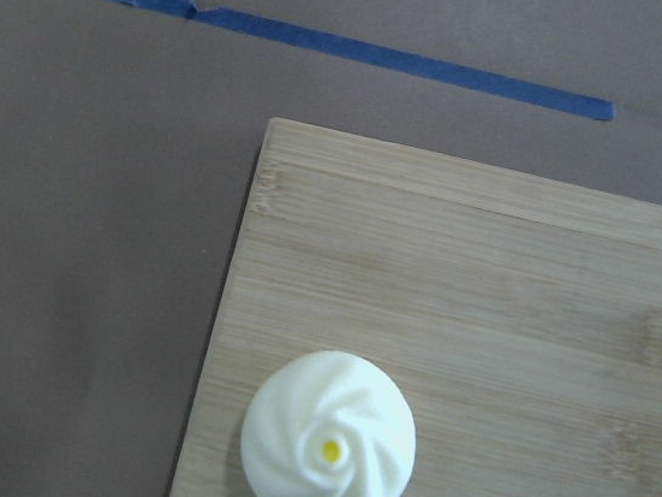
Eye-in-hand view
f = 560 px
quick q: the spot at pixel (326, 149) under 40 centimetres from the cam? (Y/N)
Y
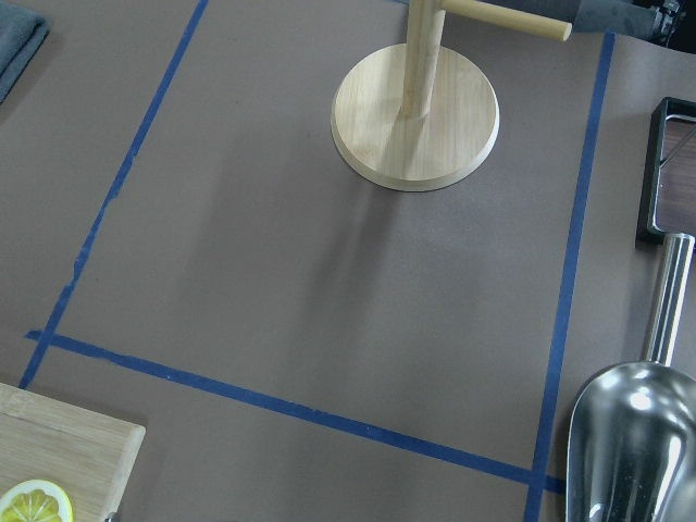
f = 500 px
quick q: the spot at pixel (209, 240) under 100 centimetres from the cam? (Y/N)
Y
